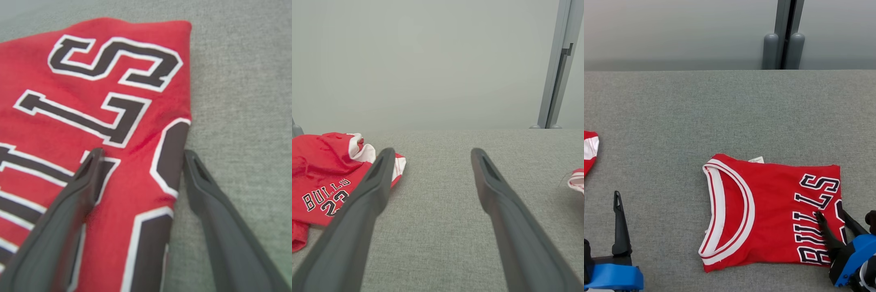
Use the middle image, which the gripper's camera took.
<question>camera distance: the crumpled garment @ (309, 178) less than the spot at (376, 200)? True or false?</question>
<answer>False.</answer>
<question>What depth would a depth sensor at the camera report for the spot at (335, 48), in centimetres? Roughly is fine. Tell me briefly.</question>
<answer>It's 65 centimetres away.</answer>
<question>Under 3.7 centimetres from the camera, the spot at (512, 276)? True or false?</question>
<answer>False.</answer>
